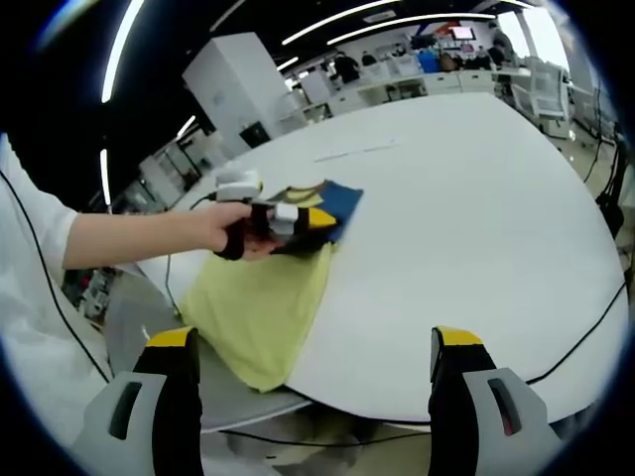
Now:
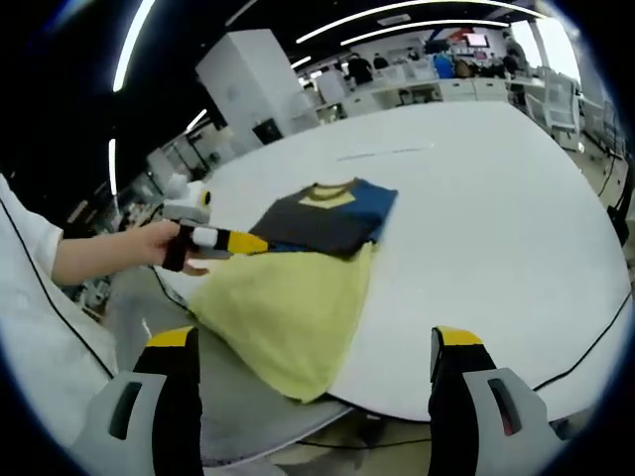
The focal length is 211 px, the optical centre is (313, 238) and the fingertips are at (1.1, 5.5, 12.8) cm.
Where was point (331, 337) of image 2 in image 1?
[289, 333]
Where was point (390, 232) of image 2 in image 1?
[352, 231]
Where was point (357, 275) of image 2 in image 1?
[315, 274]
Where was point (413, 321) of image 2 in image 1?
[378, 319]
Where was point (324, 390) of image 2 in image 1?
[282, 382]
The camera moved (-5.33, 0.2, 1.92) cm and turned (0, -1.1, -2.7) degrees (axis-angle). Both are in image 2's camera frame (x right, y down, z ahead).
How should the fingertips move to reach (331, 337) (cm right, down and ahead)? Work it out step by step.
Match in image 1: (289, 333)
Lens distortion: too large to triangulate
Depth by eye ≈ 23.2 cm
Right of the camera ≈ 2.2 cm
Down from the camera ≈ 11.9 cm
From the fingertips = (right, down, depth) − fingertips = (2.2, 11.9, 23.2) − (1.1, 5.5, 12.8) = (1.1, 6.4, 10.4) cm
Between the fingers? no
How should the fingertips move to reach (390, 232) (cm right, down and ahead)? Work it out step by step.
Match in image 1: (352, 231)
Lens distortion: too large to triangulate
Depth by eye ≈ 31.7 cm
Right of the camera ≈ 12.1 cm
Down from the camera ≈ -1.0 cm
From the fingertips = (right, down, depth) − fingertips = (12.1, -1.0, 31.7) − (1.1, 5.5, 12.8) = (11.0, -6.5, 18.9) cm
Between the fingers? no
